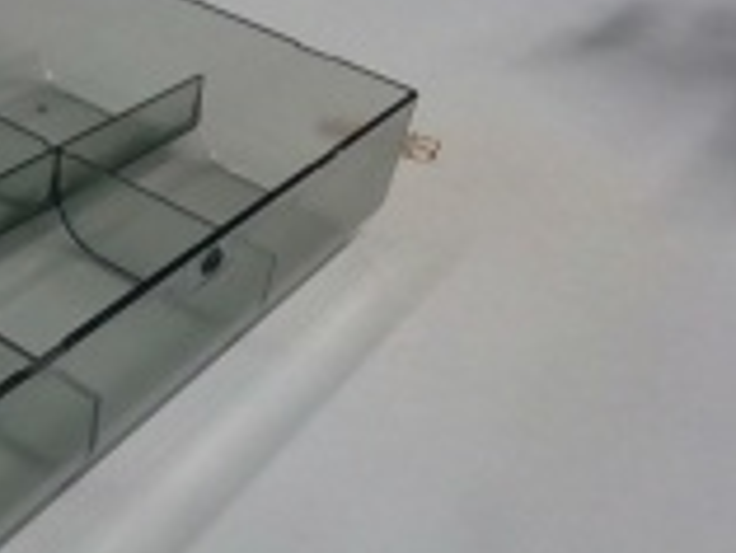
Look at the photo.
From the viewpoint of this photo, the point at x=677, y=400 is 25.7 cm away.
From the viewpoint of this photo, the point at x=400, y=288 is 26.5 cm away.
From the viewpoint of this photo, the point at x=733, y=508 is 23.0 cm away.
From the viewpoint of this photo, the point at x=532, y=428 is 23.5 cm away.
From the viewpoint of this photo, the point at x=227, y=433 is 20.9 cm away.
